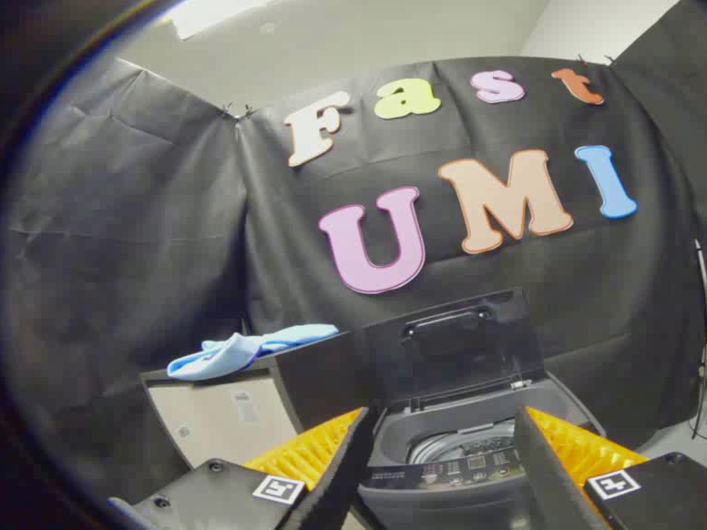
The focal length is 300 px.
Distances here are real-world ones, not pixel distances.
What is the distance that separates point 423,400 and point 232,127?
120.1cm

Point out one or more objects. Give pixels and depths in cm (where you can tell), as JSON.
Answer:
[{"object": "black cloth wall", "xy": [132, 229]}, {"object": "dark control strip", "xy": [451, 472]}, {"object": "pale cabinet", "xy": [219, 419], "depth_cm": 38.3}, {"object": "washing machine", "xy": [455, 509]}, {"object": "clothes", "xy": [246, 351], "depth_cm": 35.5}, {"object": "light floor", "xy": [679, 442]}]

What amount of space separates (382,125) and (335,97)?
0.890 feet

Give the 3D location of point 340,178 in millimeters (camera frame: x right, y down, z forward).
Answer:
(-53, -296, 877)

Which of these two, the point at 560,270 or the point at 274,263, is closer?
the point at 560,270

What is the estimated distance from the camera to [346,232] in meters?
0.849

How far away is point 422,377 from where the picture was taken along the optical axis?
0.564 m

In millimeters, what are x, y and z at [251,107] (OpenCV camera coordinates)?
(-526, -793, 1096)

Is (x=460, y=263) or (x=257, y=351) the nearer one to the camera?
(x=257, y=351)

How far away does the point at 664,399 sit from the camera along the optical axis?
1.495 ft

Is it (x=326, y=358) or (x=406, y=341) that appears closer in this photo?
(x=326, y=358)

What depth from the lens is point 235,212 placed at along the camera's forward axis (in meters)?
0.886

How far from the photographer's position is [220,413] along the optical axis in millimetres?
380

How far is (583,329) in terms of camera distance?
606mm

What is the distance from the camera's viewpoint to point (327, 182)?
2.924 ft

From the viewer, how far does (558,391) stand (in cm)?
37.3

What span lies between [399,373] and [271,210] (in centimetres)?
66.7

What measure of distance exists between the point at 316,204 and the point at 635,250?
38.18 inches
